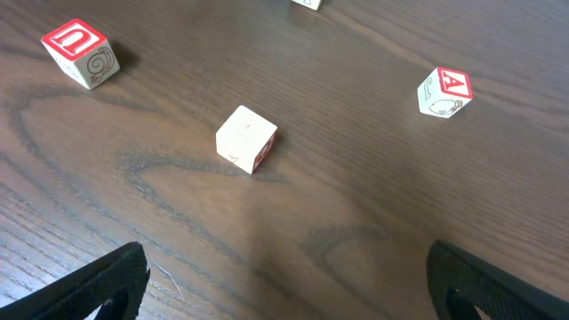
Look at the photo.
In a swap of the white cube at (76, 44) and the pale cube at (443, 92), is the pale cube at (443, 92)'s trip across the image toward the right or left?
a: right
b: left
Answer: b
To drag the white cube at (76, 44) away from the pale cube at (443, 92), should I pull it rightward in the picture?
a: no
b: yes
Answer: a
